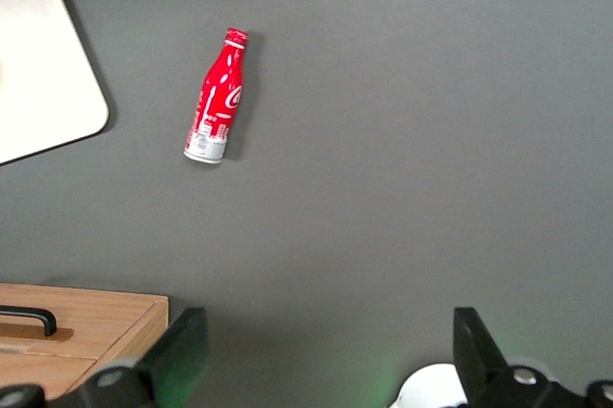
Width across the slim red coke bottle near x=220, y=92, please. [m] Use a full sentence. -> The estimated width of the slim red coke bottle near x=220, y=92 is 0.053 m.
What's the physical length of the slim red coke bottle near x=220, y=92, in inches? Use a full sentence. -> The longest side of the slim red coke bottle near x=220, y=92 is approximately 7.5 in.
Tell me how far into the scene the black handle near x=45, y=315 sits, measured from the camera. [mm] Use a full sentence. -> From the viewpoint of this photo, the black handle near x=45, y=315 is 540 mm away.
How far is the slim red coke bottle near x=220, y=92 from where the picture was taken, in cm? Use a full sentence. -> The depth of the slim red coke bottle near x=220, y=92 is 58.2 cm.
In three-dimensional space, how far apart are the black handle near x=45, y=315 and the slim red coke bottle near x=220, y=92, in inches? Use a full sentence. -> Taking depth into account, the black handle near x=45, y=315 and the slim red coke bottle near x=220, y=92 are 14.6 in apart.
